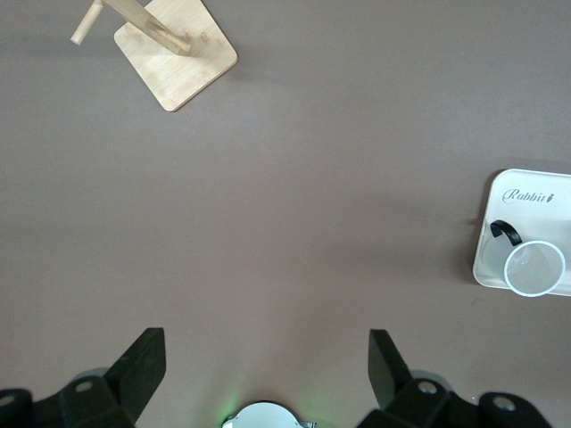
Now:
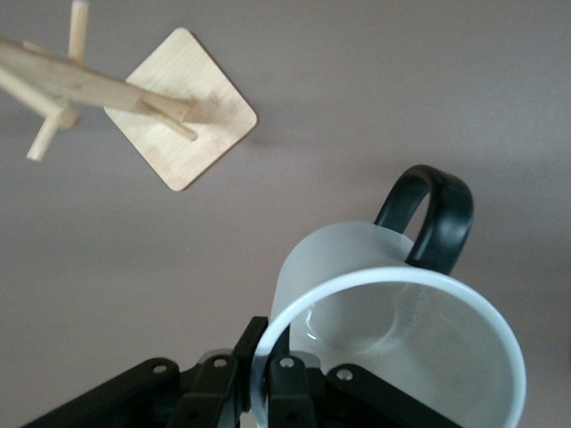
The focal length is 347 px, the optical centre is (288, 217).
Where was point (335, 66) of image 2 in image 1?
[300, 20]
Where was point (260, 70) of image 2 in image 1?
[242, 19]
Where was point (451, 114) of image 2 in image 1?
[387, 65]
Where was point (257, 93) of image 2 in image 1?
[238, 37]
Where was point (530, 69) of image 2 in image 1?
[446, 36]
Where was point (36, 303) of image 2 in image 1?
[41, 202]
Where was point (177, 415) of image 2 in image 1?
on the gripper
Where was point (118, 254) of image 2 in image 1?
[115, 163]
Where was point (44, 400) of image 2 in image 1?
[42, 288]
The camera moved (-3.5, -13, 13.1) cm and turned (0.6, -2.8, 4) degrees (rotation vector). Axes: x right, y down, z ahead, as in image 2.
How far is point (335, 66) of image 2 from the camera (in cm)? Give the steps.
Match in image 1: (300, 20)
Lens distortion: small
With the camera's turn undone = (300, 20) rotated by (-0.6, 2.8, -4) degrees = (303, 23)
Shift in y = 23 - 66 = -43 px
Pixels from centre = 23 - 217 = -194 px
Depth = (focal length * move down - pixels from centre * move ahead) / shift = (347 * (-13) - (-194) * 13.1) / (-43) = (-4511 - (-2541.4)) / (-43) = -1969.6 / (-43) = 45.8 cm
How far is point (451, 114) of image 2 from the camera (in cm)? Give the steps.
Match in image 1: (387, 65)
Lens distortion: small
With the camera's turn undone = (387, 65) rotated by (-0.6, 2.8, -4) degrees = (394, 60)
Shift in x = 394 - 451 = -57 px
Pixels from centre = 394 - 288 = 106 px
Depth = (focal length * move right - pixels from centre * move ahead) / shift = (347 * (-3.5) - 106 * 13.1) / (-57) = (-1214.5 - 1388.6) / (-57) = -2603.1 / (-57) = 45.7 cm
